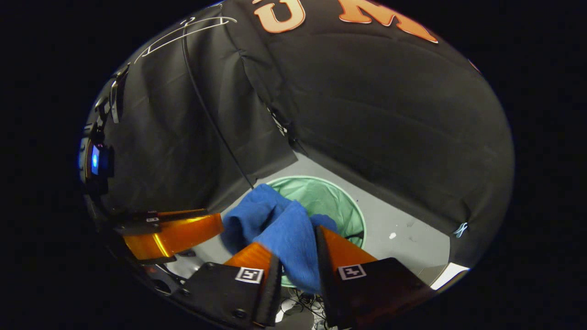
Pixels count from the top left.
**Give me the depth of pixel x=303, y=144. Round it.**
roughly 1.00 meters

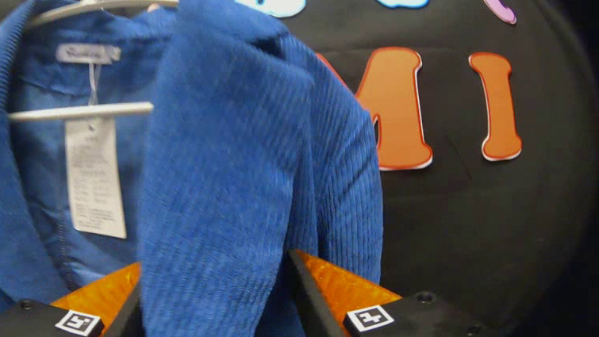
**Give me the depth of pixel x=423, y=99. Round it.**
roughly 0.55 meters

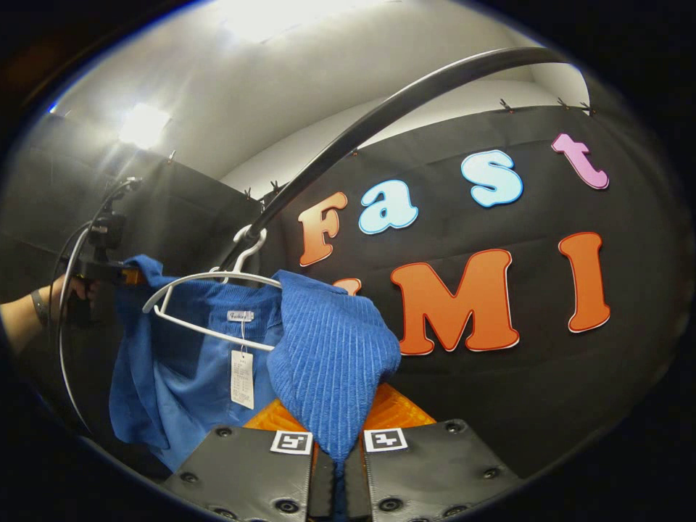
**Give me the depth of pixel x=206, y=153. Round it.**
roughly 2.22 meters

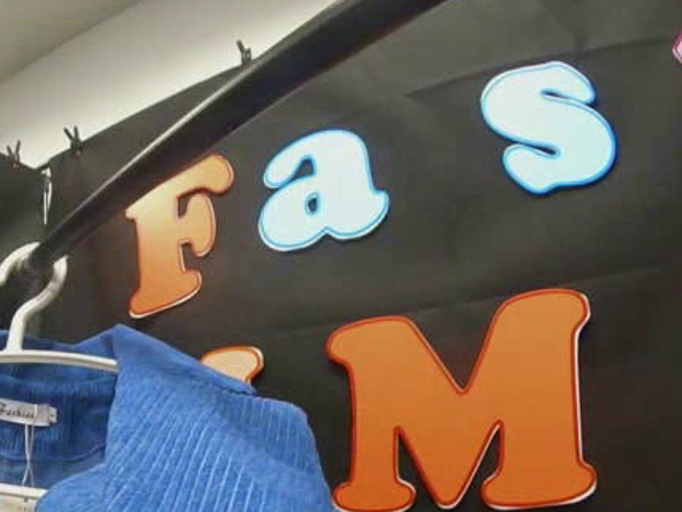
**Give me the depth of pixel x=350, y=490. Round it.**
roughly 0.67 meters

